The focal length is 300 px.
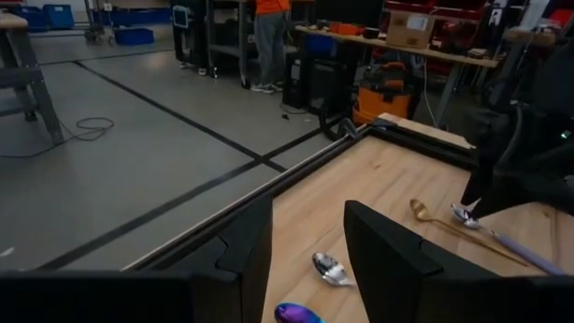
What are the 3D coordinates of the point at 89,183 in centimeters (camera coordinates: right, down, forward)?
(-126.2, 13.8, 191.1)

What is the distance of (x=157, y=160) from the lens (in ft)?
7.17

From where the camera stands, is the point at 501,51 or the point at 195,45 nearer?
the point at 501,51

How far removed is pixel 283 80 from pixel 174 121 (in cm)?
143.2

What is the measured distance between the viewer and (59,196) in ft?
5.82

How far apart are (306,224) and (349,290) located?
0.12 m

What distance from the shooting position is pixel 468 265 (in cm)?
6.3

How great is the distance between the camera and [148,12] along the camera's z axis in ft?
16.93

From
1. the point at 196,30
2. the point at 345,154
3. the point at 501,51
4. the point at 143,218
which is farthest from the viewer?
the point at 196,30

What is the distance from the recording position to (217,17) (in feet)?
12.30

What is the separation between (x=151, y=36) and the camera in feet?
17.00

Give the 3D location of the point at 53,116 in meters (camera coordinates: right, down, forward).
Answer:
(-1.758, -0.338, 2.254)

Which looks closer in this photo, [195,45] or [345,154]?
[345,154]

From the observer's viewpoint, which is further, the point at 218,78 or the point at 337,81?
the point at 218,78

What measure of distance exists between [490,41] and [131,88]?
3.50 meters

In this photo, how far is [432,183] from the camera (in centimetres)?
60.1

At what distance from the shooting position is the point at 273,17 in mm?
3183

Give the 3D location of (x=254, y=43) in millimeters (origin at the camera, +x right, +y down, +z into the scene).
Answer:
(-399, -1452, 3736)

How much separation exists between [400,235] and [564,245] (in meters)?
0.57

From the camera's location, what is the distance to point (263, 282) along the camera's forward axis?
83 millimetres

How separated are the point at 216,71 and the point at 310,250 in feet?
12.88

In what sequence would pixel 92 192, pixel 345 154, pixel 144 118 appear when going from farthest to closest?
pixel 144 118 → pixel 92 192 → pixel 345 154

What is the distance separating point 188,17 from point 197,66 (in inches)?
23.48
